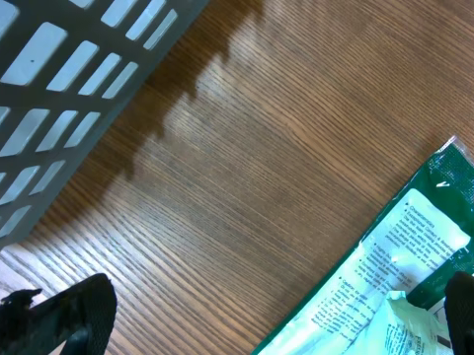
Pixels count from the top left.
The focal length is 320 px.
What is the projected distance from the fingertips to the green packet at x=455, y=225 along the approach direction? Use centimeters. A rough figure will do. Close to 11 centimetres.
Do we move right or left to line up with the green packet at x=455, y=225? Right for the green packet at x=455, y=225.
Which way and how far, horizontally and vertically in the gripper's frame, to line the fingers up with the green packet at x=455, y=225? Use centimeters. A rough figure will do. It's 12 centimetres to the right and 5 centimetres down.
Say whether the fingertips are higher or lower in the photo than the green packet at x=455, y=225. In the photo, the fingertips appear lower than the green packet at x=455, y=225.
